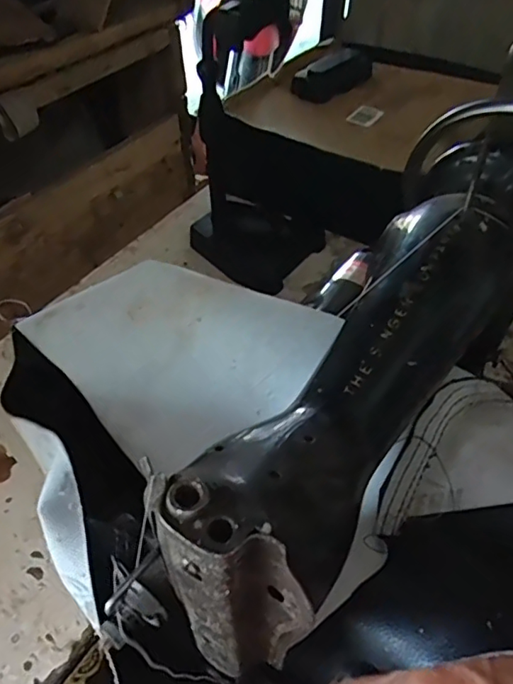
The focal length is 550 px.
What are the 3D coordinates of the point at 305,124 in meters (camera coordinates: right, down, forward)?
(0.054, -0.242, 0.608)

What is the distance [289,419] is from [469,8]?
2.417 ft

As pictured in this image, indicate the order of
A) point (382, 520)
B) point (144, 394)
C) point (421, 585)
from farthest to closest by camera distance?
1. point (144, 394)
2. point (382, 520)
3. point (421, 585)

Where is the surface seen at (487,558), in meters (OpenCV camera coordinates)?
(0.113, 0.105, 0.267)

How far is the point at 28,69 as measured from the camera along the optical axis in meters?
0.58

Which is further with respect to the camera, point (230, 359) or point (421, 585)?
point (230, 359)

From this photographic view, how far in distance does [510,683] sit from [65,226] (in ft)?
2.05

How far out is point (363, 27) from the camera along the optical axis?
824mm

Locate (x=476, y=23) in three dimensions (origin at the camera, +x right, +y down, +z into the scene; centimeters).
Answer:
(28.9, -41.9, 72.0)

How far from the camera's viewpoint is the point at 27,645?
1.067ft

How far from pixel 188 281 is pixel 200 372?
6.9cm

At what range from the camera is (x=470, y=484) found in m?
0.30

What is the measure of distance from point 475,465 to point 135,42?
61.8 cm

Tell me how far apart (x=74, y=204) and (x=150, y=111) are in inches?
7.65

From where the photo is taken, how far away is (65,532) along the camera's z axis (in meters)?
0.26

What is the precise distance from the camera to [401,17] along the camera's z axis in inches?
30.92

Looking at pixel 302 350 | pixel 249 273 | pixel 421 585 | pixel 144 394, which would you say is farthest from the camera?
pixel 249 273

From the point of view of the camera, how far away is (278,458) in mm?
203

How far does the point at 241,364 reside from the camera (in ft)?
1.13

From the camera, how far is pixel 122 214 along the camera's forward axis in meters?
0.74

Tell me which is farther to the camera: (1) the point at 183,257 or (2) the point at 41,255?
(2) the point at 41,255

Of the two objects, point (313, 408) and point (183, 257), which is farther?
point (183, 257)

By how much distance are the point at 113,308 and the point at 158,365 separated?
0.06m
